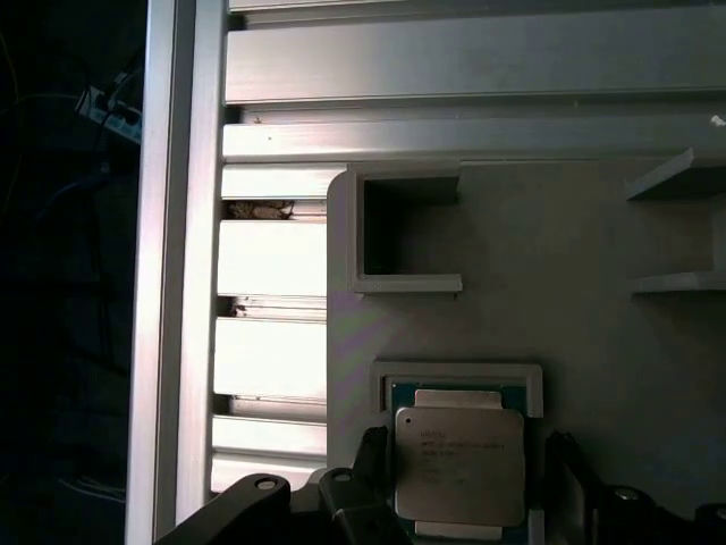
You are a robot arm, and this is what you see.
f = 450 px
From the surface at (x=52, y=97), how far is the cpu at (x=459, y=459)?
A) 84.7 cm
B) 50.1 cm
C) 143.3 cm
-> C
More than 30 cm between the camera and the cpu at (x=459, y=459)?
A) No
B) Yes
-> A
What's the camera's distance to the surface at (x=564, y=476)?
A) 8.1 cm
B) 12.4 cm
-> B
whether the surface at (x=385, y=26) is farther from the viewer than the surface at (x=669, y=336)
A) Yes
B) No
-> A
In this image, is the surface at (x=52, y=97) over 200 cm away from the camera?
A) No
B) Yes
-> A
Where along the depth axis is the surface at (x=605, y=89), counting from the camera?
A) 29.7 cm
B) 55.7 cm
C) 15.8 cm
-> C
Estimate the distance from the camera to the surface at (x=304, y=383).
A) 17.7 cm
B) 3.7 cm
C) 8.1 cm
D) 38.9 cm
-> A
